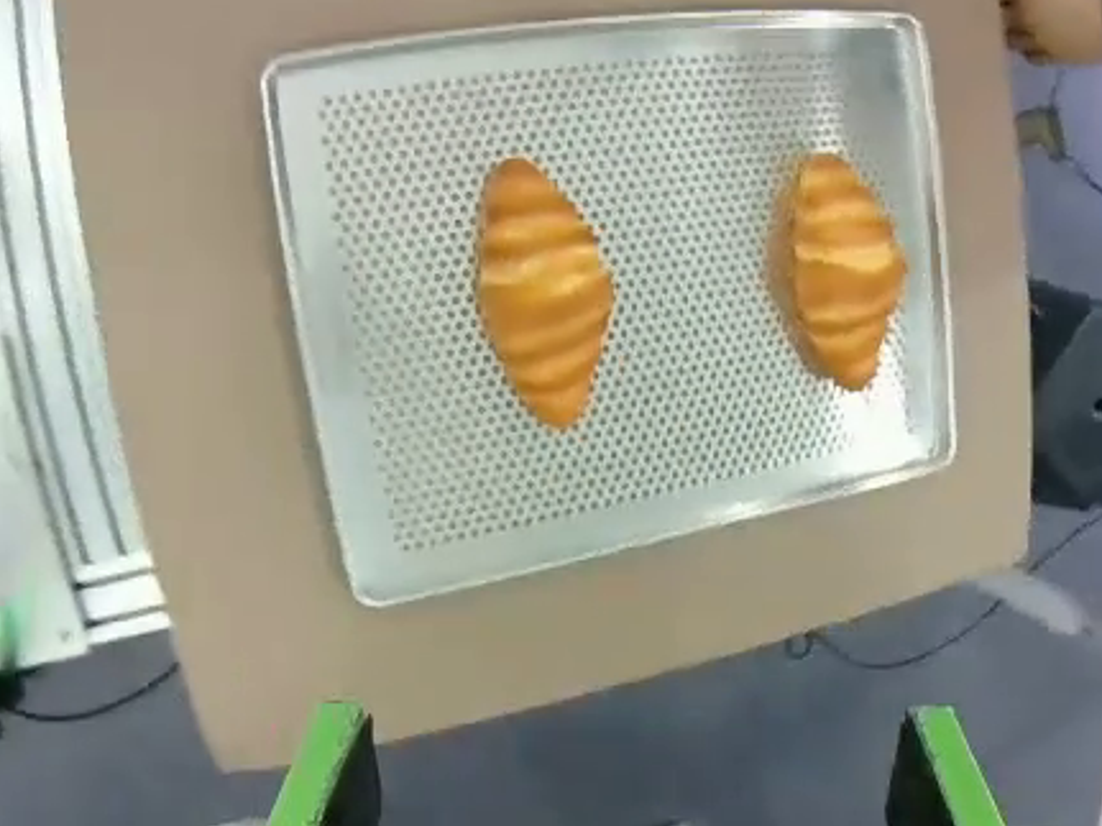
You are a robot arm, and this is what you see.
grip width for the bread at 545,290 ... 0.070 m
